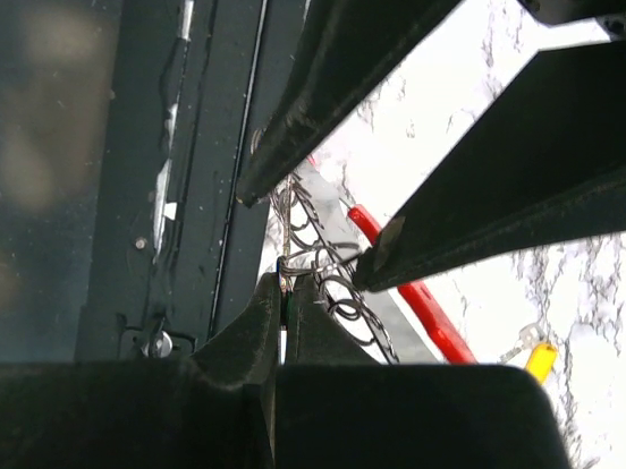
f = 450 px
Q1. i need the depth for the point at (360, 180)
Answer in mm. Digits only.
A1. 410

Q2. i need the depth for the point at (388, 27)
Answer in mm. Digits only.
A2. 63

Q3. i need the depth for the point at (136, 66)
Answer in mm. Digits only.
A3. 399

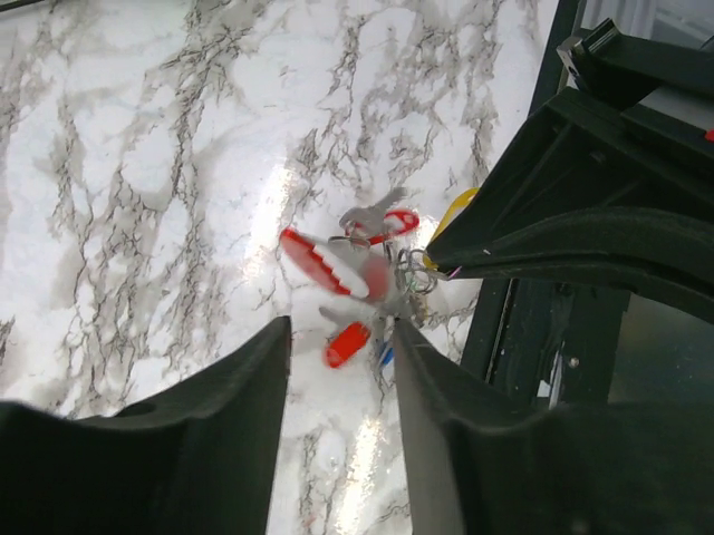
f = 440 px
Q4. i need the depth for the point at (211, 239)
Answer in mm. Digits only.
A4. 392

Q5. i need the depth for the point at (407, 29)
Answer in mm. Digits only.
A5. 467

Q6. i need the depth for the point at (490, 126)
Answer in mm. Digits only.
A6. 466

